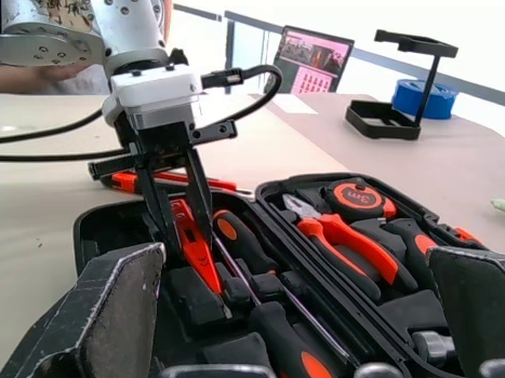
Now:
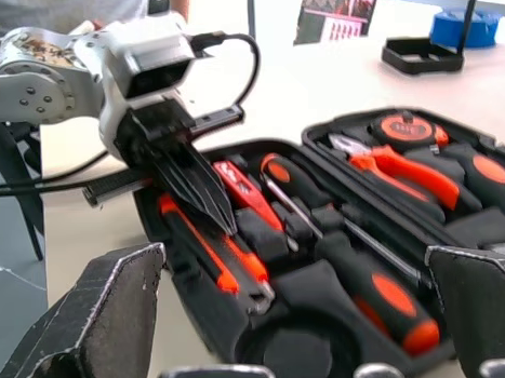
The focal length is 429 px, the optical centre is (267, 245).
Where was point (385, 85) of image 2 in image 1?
[344, 147]
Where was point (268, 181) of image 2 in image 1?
[215, 238]
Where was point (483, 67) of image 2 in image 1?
[438, 139]
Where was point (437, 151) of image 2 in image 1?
[383, 224]
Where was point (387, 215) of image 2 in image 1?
[325, 288]
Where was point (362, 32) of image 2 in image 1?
[332, 87]
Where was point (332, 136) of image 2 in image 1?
[285, 196]
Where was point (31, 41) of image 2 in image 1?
moved
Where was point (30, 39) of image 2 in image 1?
moved
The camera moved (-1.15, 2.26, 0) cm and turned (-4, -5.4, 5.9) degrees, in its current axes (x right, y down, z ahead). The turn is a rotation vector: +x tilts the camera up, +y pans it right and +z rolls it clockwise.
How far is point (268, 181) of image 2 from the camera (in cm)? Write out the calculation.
Same point in image 1: (215, 238)
Lens distortion: small
With the camera's turn undone = (215, 238) rotated by (4, 5.4, -5.9) degrees = (254, 211)
Disparity in y = 211 - 181 = 30 px
Pixels from centre = 211 - 245 = -34 px
Depth = (focal length × move down - pixels from centre × move ahead) / disparity = (429 × 2.26 - (-34) × 0) / 30 = (969.54 - 0) / 30 = 969.54 / 30 = 32.3 cm
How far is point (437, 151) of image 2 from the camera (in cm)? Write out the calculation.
Same point in image 1: (383, 224)
Lens distortion: small
With the camera's turn undone = (383, 224) rotated by (4, 5.4, -5.9) degrees = (424, 178)
Disparity in y = 178 - 151 = 27 px
Pixels from centre = 178 - 245 = -67 px
Depth = (focal length × move down - pixels from centre × move ahead) / disparity = (429 × 2.26 - (-67) × 0) / 27 = (969.54 - 0) / 27 = 969.54 / 27 = 35.9 cm
